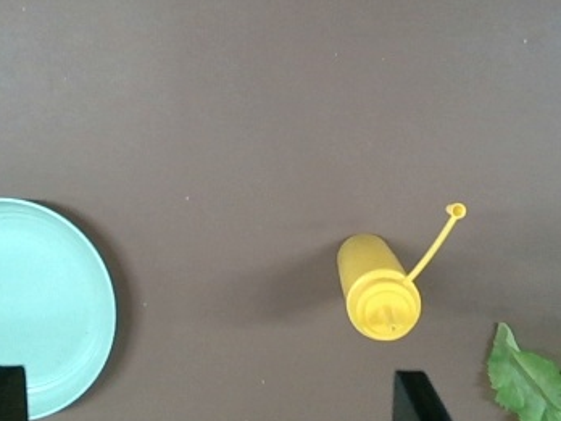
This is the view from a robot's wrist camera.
**The spot at pixel (x=328, y=0): more than 44 inches from the lens or not?**
no

**What's the distance to the spot at pixel (x=244, y=392) from the camera position (inches)? No need to be exact. Just the number.**
22

**Tell me how far into the scene the spot at pixel (x=539, y=52) sits, measured from the camera. (Unit: inches) No need to be exact. Just the number.**
21

**Is the separation between the spot at pixel (x=487, y=37) and the camera under 10 inches?**
no

**Distance of the spot at pixel (x=52, y=86) from the lens (inches)? No need to be exact. Just the number.**
21

**What's the distance to the spot at pixel (x=545, y=376) from the camera position (inches)? No need to be exact. Just the number.**
22

**Please verify whether the lens is less than 42 inches from the spot at pixel (x=492, y=387).**
yes

